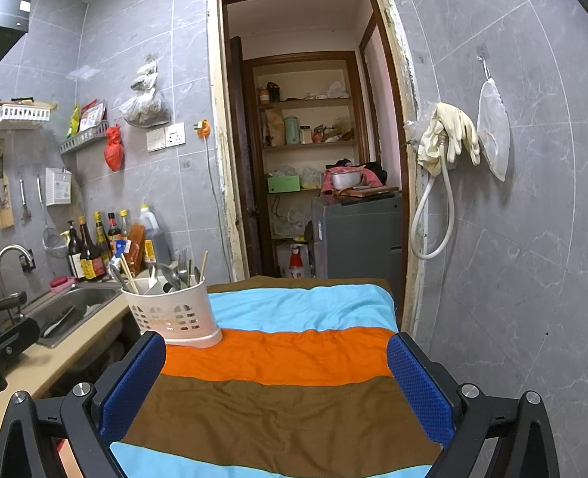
Input: Between the spot at pixel (329,313) and the utensil caddy at pixel (170,314), which is at greater depth?
Output: spot at pixel (329,313)
Input: Between the spot at pixel (348,412) and the spot at pixel (237,372), which is at greater depth?
Output: spot at pixel (237,372)
Input: Between the spot at pixel (307,166) and the spot at pixel (465,431), which is at greater depth?
Output: spot at pixel (307,166)
Input: Between the spot at pixel (496,194) and the spot at pixel (127,453), which is at greater depth?
Output: spot at pixel (496,194)
Input: Tell me how far it is between the utensil caddy at pixel (170,314) and the spot at pixel (496,194). [metres] Leave out the unit.
Output: 0.857
